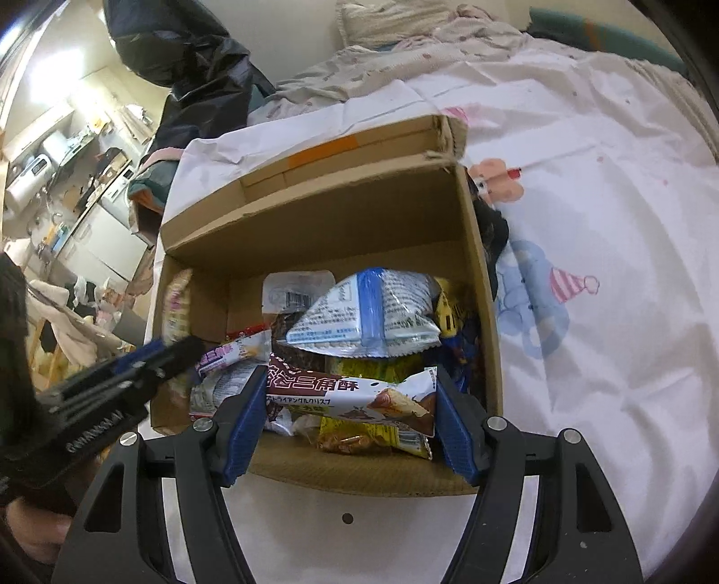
From the lens, the point at (406, 408) is about 9 cm away.
From where the picture was taken, the point at (258, 298) is about 30 cm away.
The point at (130, 156) is at a depth of 194 cm.
Between the point at (480, 434) and the point at (338, 326), the one that comes first in depth is the point at (480, 434).
The z-distance from the camera to the point at (570, 365) is 16 cm.
The z-distance from the camera to the point at (220, 396) is 21 cm.
